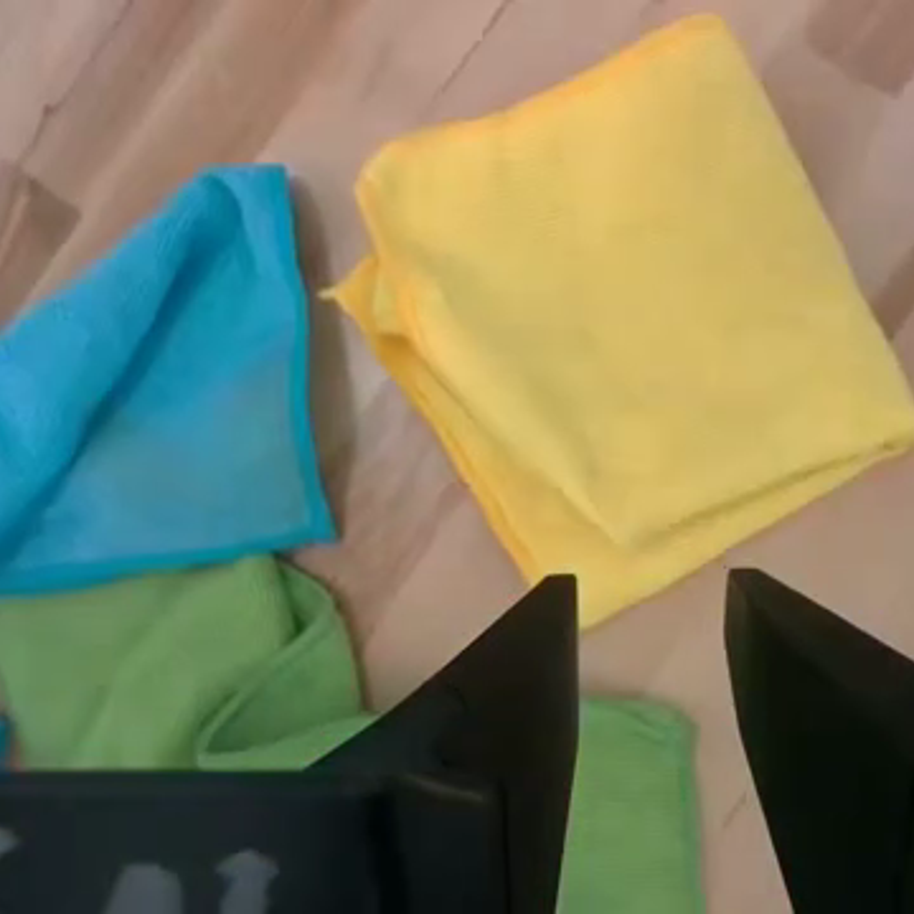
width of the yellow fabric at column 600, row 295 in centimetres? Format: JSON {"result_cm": 14.1}
